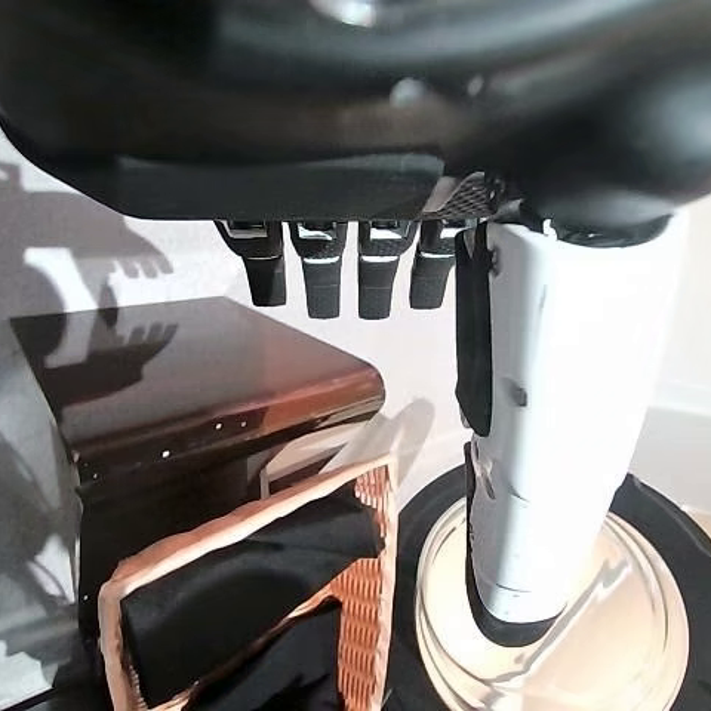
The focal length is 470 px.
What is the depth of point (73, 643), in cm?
61.8
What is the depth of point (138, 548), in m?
0.379
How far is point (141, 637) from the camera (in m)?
0.300
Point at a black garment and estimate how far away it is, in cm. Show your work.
Position in the image: (188, 621)
Endpoints: (132, 657), (368, 510)
Apparent size = √((368 - 132)² + (657 - 510)²) = 278 px
True size ≈ 19.9 cm
Distance = focal length × true size / apparent size = 470 × 19.9 / 278 = 33.6 cm
